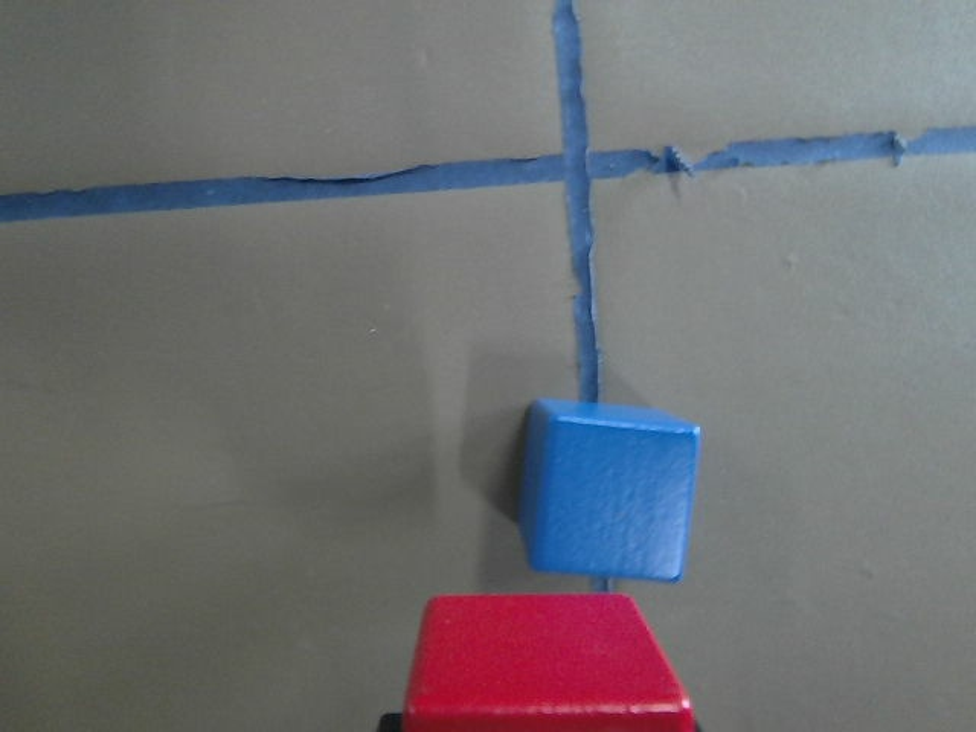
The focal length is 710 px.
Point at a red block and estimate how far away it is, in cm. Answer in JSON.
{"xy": [504, 662], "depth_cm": 13.8}
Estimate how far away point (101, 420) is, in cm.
25.9
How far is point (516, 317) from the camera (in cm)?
26.7
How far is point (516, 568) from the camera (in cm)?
27.2
